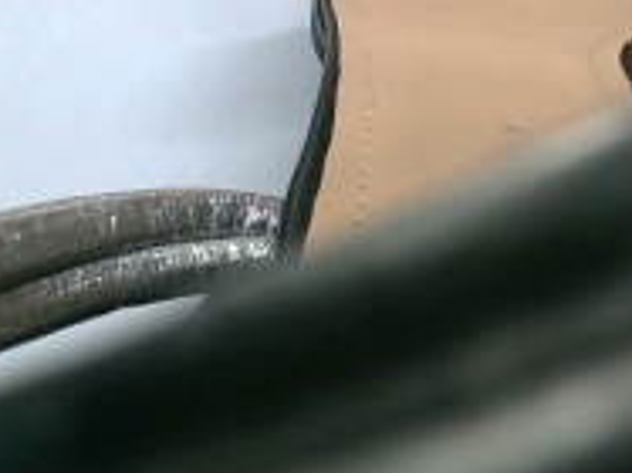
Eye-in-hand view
depth at the spot at x=126, y=133 (cm) = 19.0
the spot at x=86, y=123 range from camera (cm) = 19.4
farther from lens, the spot at x=126, y=18 or the spot at x=245, y=157 = spot at x=126, y=18
3D distance between the spot at x=126, y=133 and the spot at x=86, y=123 (cm) = 1.1
viewer distance to the spot at x=207, y=42 (cm) = 20.6
